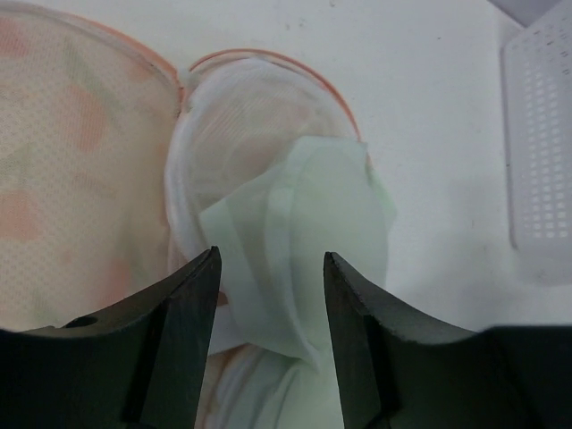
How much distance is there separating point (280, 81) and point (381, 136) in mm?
128

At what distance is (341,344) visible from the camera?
0.343 feet

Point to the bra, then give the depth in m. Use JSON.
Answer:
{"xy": [299, 242], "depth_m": 0.206}

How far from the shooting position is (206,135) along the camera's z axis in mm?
193

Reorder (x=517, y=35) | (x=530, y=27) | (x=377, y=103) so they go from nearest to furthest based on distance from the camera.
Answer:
(x=377, y=103), (x=530, y=27), (x=517, y=35)

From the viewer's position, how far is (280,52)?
0.257m

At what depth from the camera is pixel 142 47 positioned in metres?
0.186

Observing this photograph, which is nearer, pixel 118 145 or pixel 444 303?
pixel 118 145

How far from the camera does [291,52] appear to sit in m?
0.263

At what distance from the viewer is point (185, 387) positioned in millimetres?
100

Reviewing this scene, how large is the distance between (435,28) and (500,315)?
1.094 ft

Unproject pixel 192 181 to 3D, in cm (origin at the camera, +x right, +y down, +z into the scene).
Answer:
(-4.9, -1.9, 18.6)

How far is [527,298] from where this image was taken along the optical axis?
0.447 metres

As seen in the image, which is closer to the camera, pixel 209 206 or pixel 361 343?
pixel 361 343

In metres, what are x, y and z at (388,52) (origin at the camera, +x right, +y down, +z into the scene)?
(0.098, -0.155, 0.327)

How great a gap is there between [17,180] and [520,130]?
505 mm

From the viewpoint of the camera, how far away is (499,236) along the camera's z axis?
0.417 m

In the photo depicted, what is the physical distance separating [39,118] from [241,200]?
0.105 metres
